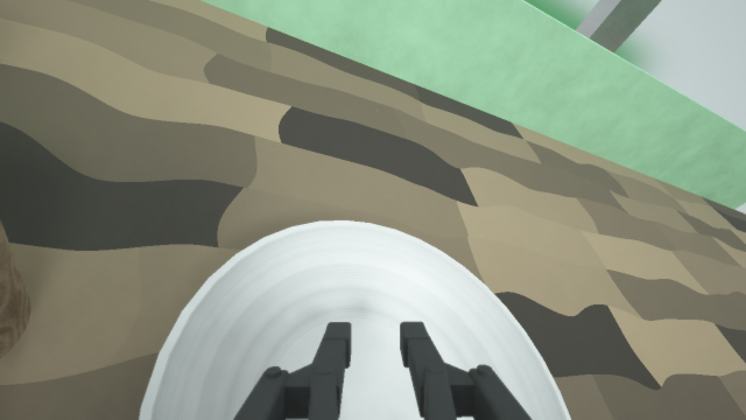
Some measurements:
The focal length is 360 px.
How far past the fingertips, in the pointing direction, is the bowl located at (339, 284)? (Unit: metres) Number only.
0.044

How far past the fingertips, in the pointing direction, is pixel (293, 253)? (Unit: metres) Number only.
0.028

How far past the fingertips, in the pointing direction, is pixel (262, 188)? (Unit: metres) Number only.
0.088

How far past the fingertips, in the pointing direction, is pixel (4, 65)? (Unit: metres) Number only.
0.073

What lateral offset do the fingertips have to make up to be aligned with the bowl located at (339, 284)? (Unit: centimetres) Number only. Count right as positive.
-1.8

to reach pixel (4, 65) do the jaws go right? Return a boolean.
false

